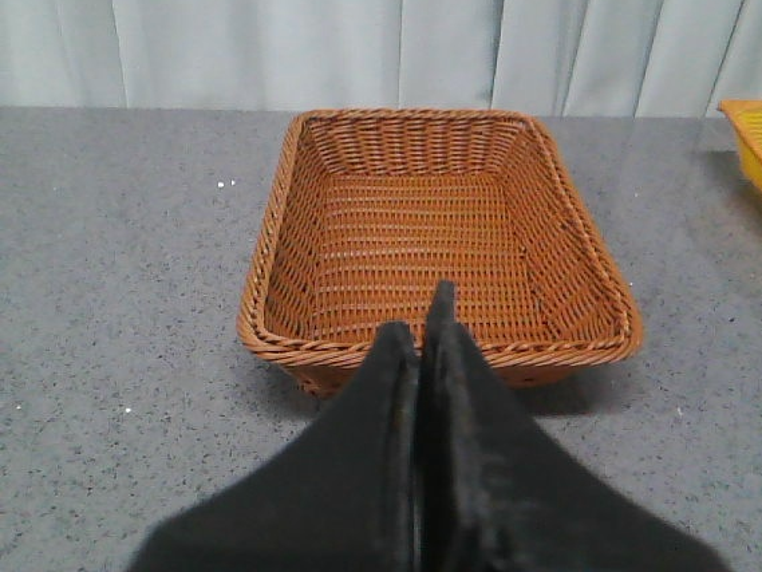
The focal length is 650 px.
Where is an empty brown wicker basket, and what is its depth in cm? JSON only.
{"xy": [273, 210], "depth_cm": 48.6}
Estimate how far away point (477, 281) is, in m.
0.51
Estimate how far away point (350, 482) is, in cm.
6.3
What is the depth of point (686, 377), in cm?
45.8
